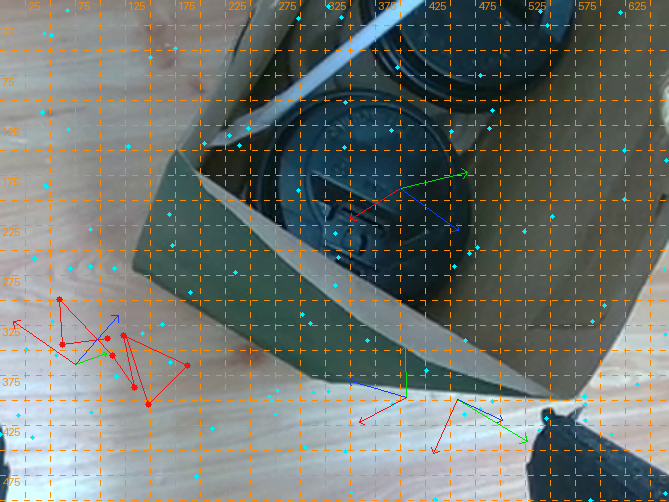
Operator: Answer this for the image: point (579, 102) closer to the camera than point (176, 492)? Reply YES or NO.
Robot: YES.
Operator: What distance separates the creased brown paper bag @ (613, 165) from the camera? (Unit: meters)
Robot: Looks like 0.284 metres.
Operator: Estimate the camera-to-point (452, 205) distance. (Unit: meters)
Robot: Depth: 0.357 metres.
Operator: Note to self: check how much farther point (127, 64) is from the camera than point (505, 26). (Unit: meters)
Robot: Point (127, 64) sits 0.097 metres further back.
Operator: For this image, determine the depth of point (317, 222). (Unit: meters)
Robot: It's roughly 0.341 metres from the lens.
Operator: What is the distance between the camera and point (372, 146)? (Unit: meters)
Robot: 0.350 metres or so.
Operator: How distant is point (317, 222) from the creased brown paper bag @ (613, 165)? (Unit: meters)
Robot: The distance is about 0.108 metres.
